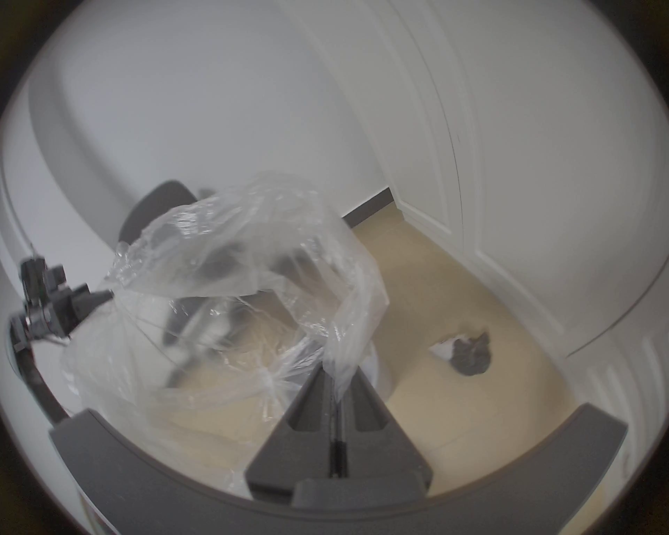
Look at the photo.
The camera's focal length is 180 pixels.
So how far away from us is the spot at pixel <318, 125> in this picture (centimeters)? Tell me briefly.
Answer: Approximately 65.4 cm.
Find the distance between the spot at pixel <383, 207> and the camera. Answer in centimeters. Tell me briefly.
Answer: That's 98.2 cm.
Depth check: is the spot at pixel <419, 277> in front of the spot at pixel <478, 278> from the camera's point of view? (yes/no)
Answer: No
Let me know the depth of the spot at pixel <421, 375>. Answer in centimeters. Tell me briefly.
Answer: The depth is 42.4 cm.
